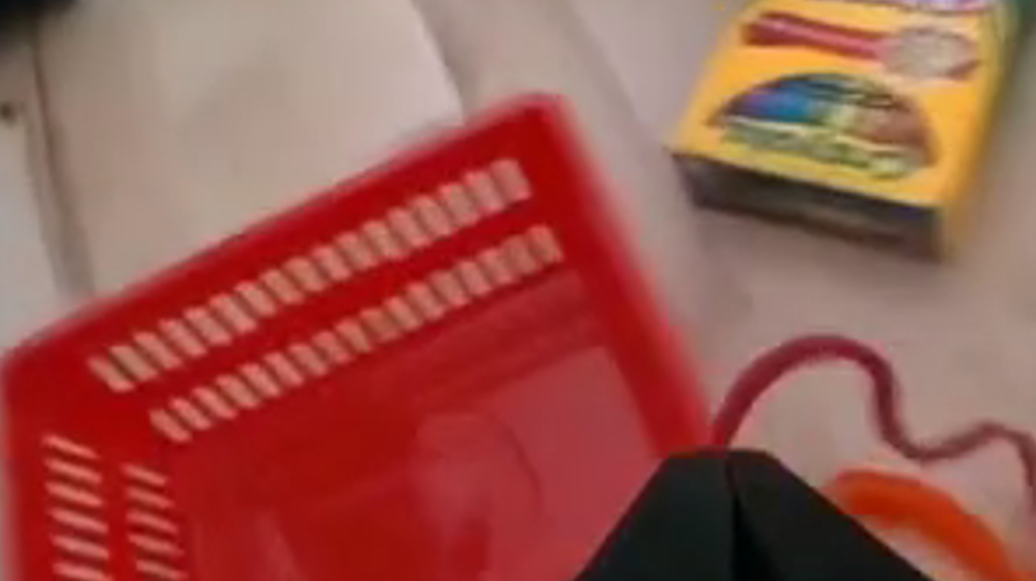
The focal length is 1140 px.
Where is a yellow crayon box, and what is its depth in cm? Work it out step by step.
Position in the image: (834, 127)
Endpoints: (744, 11), (995, 109)
Span in pixels = √((995 − 744)² + (109 − 11)²) = 269 px
Physical span ≈ 7.3 cm
Distance = focal length × physical span / span in pixels = 1140 × 7.3 / 269 = 30.9 cm
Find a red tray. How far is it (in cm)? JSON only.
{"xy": [337, 439], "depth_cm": 30.3}
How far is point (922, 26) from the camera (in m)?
0.291
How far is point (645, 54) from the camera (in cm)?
34.6
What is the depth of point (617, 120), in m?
0.335
